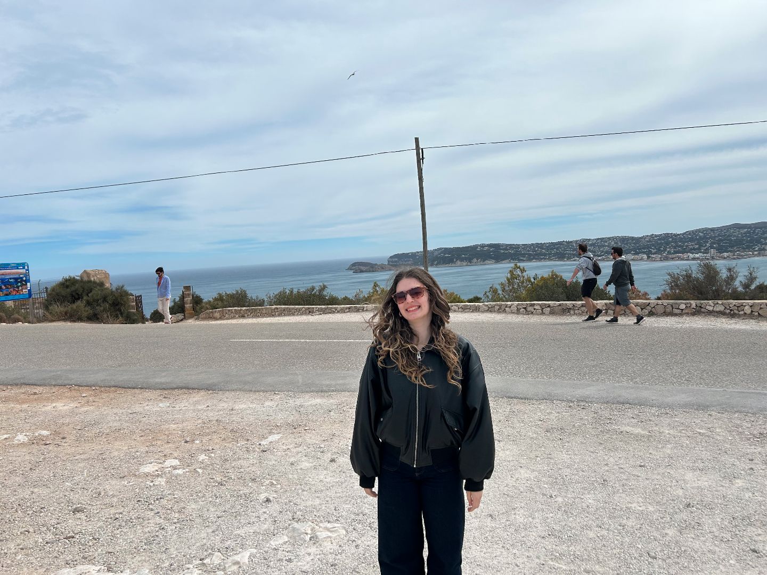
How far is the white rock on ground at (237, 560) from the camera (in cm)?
324.8
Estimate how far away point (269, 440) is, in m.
5.434
